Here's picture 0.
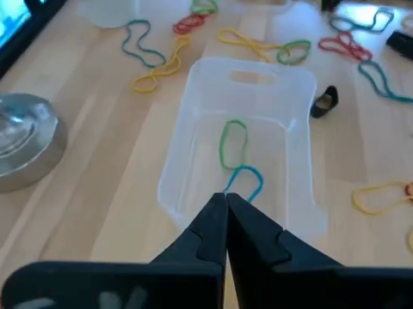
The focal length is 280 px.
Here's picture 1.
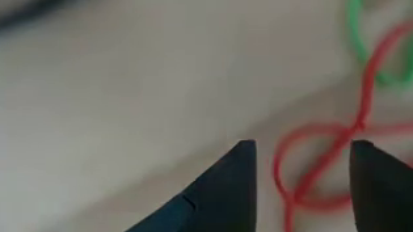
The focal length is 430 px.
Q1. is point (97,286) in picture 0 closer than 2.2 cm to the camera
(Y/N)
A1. N.

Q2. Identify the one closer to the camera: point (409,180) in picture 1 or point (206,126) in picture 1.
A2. Point (409,180) in picture 1.

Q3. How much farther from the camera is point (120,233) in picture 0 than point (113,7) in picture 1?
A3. 17 cm.

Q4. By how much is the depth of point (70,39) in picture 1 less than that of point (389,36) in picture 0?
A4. 38 cm.

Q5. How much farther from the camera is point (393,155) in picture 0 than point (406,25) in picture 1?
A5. 25 cm.

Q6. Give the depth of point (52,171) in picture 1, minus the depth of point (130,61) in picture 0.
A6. -31 cm.

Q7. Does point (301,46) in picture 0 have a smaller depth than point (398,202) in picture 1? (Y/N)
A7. N.

